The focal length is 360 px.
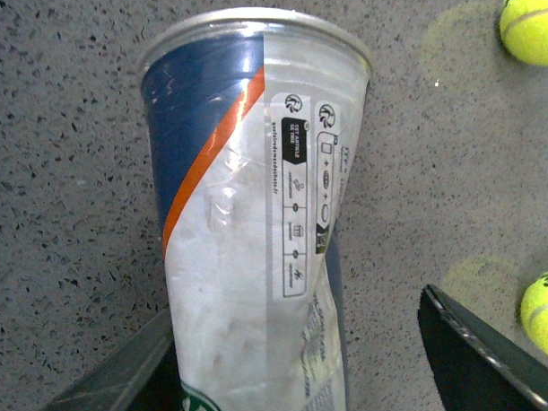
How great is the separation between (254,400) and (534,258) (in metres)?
0.287

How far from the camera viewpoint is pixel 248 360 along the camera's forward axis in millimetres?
67

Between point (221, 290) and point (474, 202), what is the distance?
0.731 feet

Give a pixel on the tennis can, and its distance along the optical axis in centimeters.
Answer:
(250, 218), 6.7 centimeters

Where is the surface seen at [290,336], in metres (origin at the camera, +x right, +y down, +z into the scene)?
(0.003, 0.026, 0.070)

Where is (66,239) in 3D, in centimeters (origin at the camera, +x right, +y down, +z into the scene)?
(-7.4, 1.2, 12.7)

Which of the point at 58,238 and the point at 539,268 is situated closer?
the point at 58,238

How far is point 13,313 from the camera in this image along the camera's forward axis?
0.120 meters

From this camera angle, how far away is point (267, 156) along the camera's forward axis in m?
0.068

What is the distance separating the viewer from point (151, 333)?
2.95 inches

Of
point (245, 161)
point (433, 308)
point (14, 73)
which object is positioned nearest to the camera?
point (245, 161)

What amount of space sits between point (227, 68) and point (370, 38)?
6.13 inches

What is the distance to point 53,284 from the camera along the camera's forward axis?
4.93 inches

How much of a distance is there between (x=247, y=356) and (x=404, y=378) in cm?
17.6

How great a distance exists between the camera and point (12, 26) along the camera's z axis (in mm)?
121

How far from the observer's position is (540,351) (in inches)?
10.53

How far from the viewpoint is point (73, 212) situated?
128mm

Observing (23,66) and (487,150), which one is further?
(487,150)
